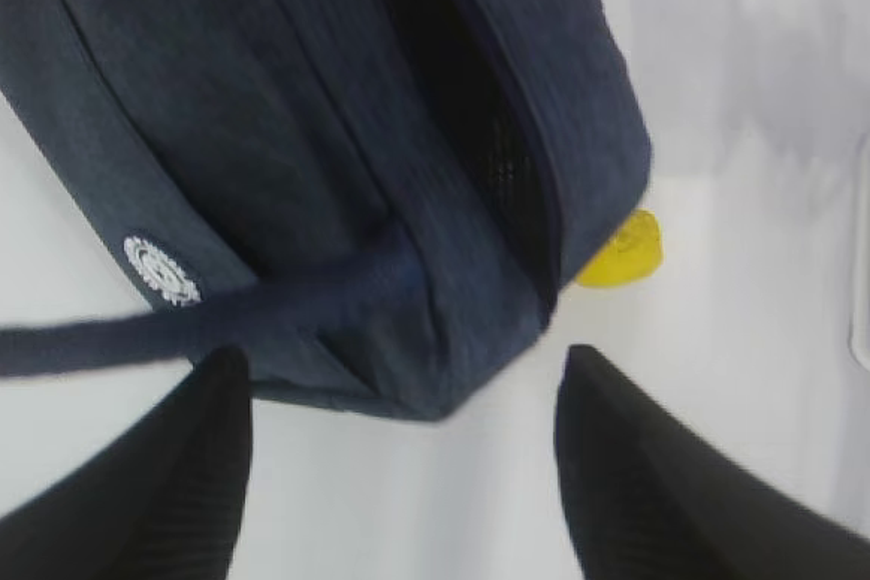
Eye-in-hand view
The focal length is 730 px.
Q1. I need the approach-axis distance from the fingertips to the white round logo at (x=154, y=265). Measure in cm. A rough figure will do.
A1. The white round logo at (x=154, y=265) is 12 centimeters ahead.

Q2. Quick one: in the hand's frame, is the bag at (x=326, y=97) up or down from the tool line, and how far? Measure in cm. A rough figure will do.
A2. The up/down offset of the bag at (x=326, y=97) from the tool axis, in the gripper's own frame, is 4 centimeters up.

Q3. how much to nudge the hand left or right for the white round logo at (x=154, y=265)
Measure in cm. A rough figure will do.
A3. Best guess: 8 centimeters to the left.

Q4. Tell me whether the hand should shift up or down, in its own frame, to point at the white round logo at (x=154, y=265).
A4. For pointing at the white round logo at (x=154, y=265), the required vertical shift in the gripper's own frame is down.

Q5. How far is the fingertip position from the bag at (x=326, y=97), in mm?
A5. 62 millimeters, roughly.

